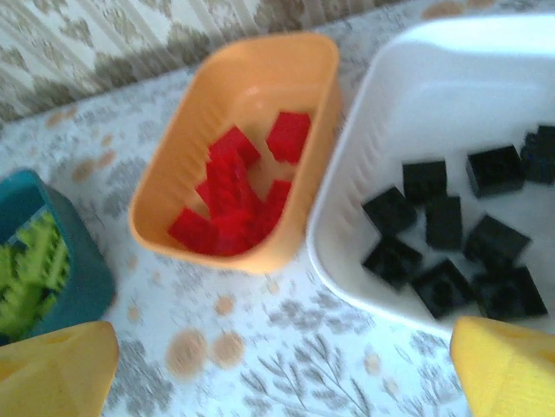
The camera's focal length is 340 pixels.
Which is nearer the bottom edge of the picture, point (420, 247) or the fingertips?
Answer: The fingertips are closer to the bottom edge than point (420, 247).
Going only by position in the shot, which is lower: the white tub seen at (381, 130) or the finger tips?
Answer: In the shot, the finger tips appear lower than the white tub seen at (381, 130).
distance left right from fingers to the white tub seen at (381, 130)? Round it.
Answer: Roughly 10 centimetres to the right.
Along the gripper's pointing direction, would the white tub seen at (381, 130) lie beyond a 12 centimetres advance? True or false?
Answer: true
